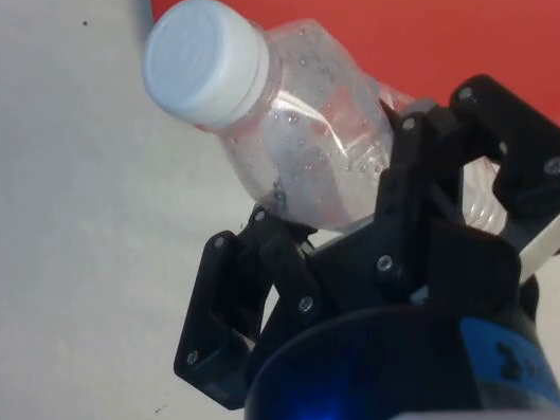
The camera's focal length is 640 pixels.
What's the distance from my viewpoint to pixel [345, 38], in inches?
Roughly 18.9 in.

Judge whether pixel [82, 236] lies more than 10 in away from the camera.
Yes.

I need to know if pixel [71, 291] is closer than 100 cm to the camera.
Yes.

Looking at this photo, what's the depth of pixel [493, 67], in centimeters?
Roughly 51.5 cm.

